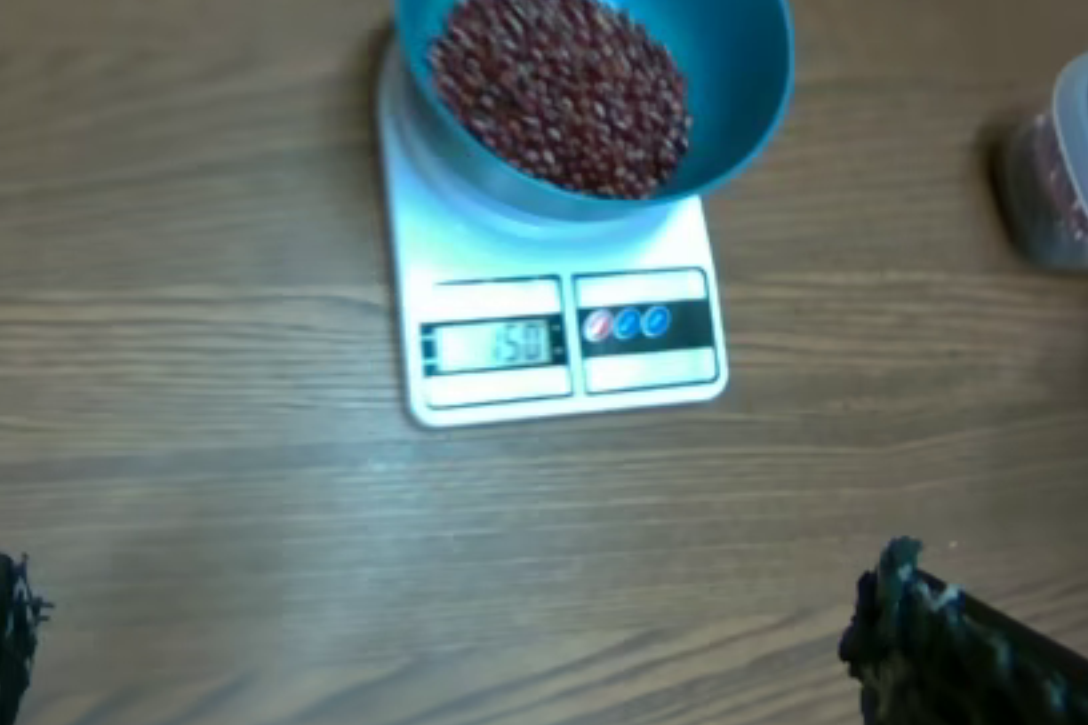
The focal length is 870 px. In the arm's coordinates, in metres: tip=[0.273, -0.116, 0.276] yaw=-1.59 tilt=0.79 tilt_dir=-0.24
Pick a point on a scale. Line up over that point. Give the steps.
Scale: pixel (556, 310)
Going straight down, the gripper lands at: (303, 579)
Error right in the image ≈ 0.106 m
Error up in the image ≈ 0.119 m
Image right, in the arm's axes = (cos(yaw), sin(yaw)) = (cos(-1.59), sin(-1.59)) = (-0.019, -1.000)
Image up, in the arm's axes = (-sin(yaw), cos(yaw)) = (1.000, -0.019)
Move = error right × image right + error up × image up = 0.106 × (-0.019, -1.000) + 0.119 × (1.000, -0.019) = (0.117, -0.108) m
Goal = tip + move = (0.273, -0.116) + (0.117, -0.108) = (0.390, -0.224) m
Distance to move = √(0.117² + (-0.108)²) = 0.159 m
Already lined up (within 0.02 m)? 0.159 ≥ 0.02, so no
